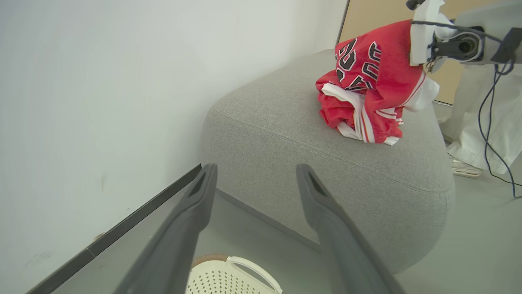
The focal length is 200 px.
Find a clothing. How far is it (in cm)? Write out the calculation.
Pixel: (374, 72)
Edge pixels: (352, 39), (397, 140)
Span in pixels = √((397 - 352)² + (140 - 39)²) = 111 px
Physical span ≈ 18.9 cm
Depth = focal length · physical span / span in pixels = 200 · 18.9 / 111 = 34.1 cm
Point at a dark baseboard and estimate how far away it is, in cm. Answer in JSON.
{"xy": [64, 272], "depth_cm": 40.1}
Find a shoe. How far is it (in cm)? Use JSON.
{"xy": [463, 170], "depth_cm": 78.5}
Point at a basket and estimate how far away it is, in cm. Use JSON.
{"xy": [216, 278], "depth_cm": 37.0}
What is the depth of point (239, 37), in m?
0.61
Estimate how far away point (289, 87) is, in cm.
50.8
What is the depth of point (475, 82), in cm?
70.7
